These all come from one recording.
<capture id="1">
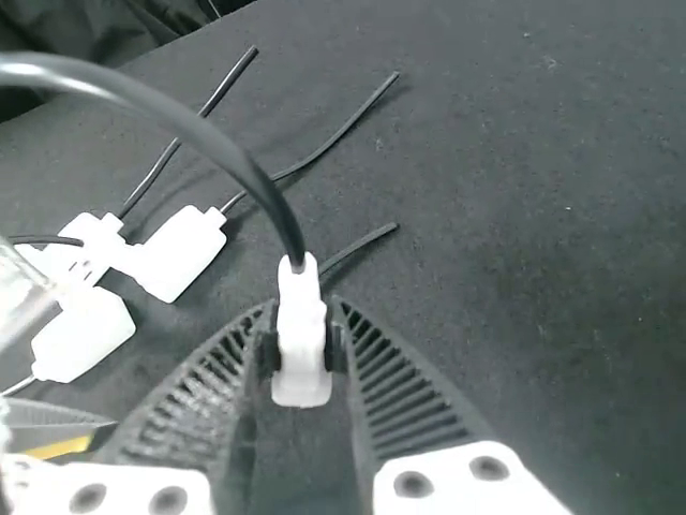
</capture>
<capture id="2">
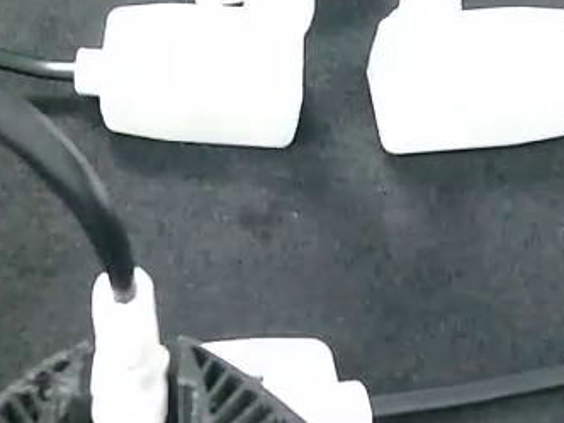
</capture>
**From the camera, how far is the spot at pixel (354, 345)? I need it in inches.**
6.9 inches

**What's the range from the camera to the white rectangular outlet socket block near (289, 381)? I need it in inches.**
5.4 inches

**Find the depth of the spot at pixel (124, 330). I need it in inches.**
4.1 inches

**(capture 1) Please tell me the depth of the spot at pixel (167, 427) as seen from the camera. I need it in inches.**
3.4 inches

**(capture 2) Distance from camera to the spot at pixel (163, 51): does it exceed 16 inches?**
No

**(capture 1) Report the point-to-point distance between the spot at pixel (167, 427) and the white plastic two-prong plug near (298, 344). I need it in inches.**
1.5 inches

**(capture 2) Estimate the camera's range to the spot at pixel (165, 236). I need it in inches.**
7.2 inches

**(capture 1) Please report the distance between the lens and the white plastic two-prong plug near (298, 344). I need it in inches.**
4.6 inches

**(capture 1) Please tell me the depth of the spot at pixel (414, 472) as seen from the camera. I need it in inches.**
3.0 inches

